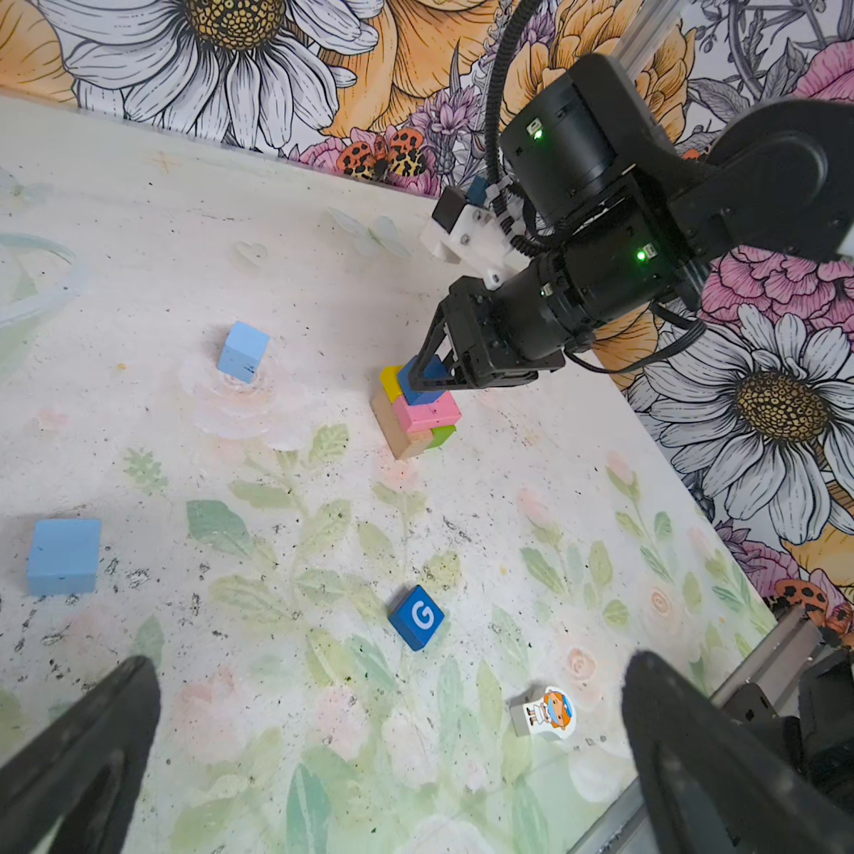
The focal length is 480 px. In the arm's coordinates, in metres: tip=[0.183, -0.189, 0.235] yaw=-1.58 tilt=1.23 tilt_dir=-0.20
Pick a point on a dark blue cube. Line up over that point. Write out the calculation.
Dark blue cube: pixel (418, 615)
Going straight down, the gripper lands at: (185, 796)
Offset right in the image ~ 0.131 m
Offset up in the image ~ 0.099 m
Image right, in the arm's axes = (cos(yaw), sin(yaw)) = (cos(-1.58), sin(-1.58)) = (-0.009, -1.000)
Image up, in the arm's axes = (-sin(yaw), cos(yaw)) = (1.000, -0.009)
Move = offset right * image right + offset up * image up = 0.131 * (-0.009, -1.000) + 0.099 * (1.000, -0.009) = (0.098, -0.132) m
New position = tip + move = (0.183, -0.189) + (0.098, -0.132) = (0.281, -0.321) m
Distance to move = sqrt(0.098**2 + (-0.132)**2) = 0.164 m
Lined up to begin with (within 0.02 m)? 0.164 >= 0.02, so no
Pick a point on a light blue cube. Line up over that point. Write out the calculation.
Light blue cube: pixel (62, 561)
Going straight down, the gripper lands at: (185, 796)
Offset right in the image ~ -0.090 m
Offset up in the image ~ 0.087 m
Image right, in the arm's axes = (cos(yaw), sin(yaw)) = (cos(-1.58), sin(-1.58)) = (-0.009, -1.000)
Image up, in the arm's axes = (-sin(yaw), cos(yaw)) = (1.000, -0.009)
Move = offset right * image right + offset up * image up = -0.090 * (-0.009, -1.000) + 0.087 * (1.000, -0.009) = (0.088, 0.089) m
New position = tip + move = (0.183, -0.189) + (0.088, 0.089) = (0.271, -0.100) m
Distance to move = sqrt(0.088**2 + 0.089**2) = 0.125 m
Lined up to begin with (within 0.02 m)? 0.125 >= 0.02, so no
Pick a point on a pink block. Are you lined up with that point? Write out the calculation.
Pink block: pixel (428, 416)
Going straight down, the gripper lands at: (185, 796)
Offset right in the image ~ 0.130 m
Offset up in the image ~ 0.249 m
Image right, in the arm's axes = (cos(yaw), sin(yaw)) = (cos(-1.58), sin(-1.58)) = (-0.009, -1.000)
Image up, in the arm's axes = (-sin(yaw), cos(yaw)) = (1.000, -0.009)
Move = offset right * image right + offset up * image up = 0.130 * (-0.009, -1.000) + 0.249 * (1.000, -0.009) = (0.248, -0.132) m
New position = tip + move = (0.183, -0.189) + (0.248, -0.132) = (0.431, -0.321) m
Distance to move = sqrt(0.248**2 + (-0.132)**2) = 0.281 m
Lined up (within 0.02 m)? 0.281 >= 0.02, so no
